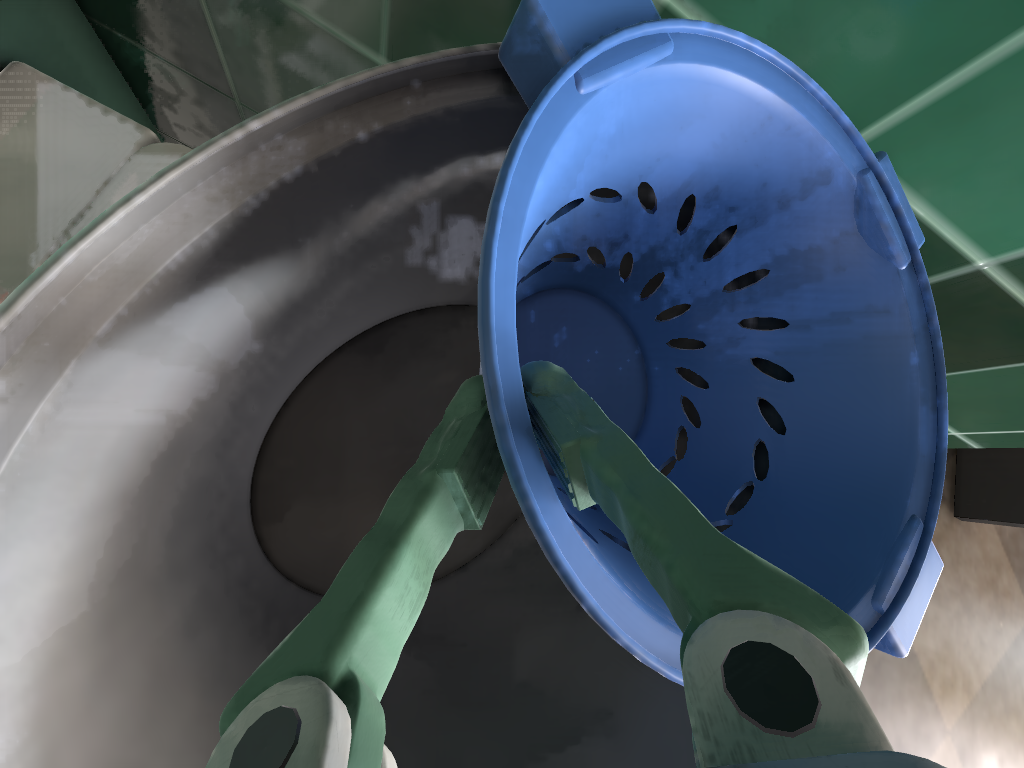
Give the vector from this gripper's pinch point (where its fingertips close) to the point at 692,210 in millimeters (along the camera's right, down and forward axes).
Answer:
(102, -106, 100)

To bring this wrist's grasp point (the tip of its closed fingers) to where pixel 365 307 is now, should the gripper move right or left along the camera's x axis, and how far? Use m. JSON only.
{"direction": "left", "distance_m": 0.106}

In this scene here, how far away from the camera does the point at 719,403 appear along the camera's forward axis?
24.7cm

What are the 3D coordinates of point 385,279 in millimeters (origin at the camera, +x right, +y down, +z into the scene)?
(-80, -66, 262)

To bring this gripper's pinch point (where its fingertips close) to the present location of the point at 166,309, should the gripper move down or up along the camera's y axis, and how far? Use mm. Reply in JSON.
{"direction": "up", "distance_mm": 27}

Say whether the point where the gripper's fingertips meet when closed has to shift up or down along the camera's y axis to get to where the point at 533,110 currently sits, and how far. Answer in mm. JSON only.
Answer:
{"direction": "up", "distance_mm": 76}

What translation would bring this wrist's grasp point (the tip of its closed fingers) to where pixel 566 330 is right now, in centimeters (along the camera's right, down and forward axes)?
(3.3, -4.1, 12.6)

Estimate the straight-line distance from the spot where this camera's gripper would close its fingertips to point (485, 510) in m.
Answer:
0.039

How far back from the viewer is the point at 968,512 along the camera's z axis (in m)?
1.198

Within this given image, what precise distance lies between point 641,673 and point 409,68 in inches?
10.62

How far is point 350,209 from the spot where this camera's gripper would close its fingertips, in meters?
0.099

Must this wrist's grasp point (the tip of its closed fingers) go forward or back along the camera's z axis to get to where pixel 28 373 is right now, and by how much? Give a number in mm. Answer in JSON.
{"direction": "back", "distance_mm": 49}

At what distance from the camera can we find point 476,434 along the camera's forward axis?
4.33 inches

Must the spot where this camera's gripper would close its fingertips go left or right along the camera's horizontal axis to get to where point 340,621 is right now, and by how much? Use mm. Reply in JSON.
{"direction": "left", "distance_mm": 32}

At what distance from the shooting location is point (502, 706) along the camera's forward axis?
8.49 inches

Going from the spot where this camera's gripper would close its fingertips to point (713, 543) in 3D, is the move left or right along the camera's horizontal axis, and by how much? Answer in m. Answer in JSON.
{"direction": "right", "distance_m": 0.030}

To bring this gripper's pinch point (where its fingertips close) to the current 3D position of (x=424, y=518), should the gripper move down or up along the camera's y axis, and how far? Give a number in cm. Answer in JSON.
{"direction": "down", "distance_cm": 2.4}

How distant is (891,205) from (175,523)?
34.9cm

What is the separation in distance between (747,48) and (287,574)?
1.338 ft

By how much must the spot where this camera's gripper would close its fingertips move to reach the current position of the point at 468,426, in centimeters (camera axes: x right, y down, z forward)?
(-1.4, 0.5, -2.4)
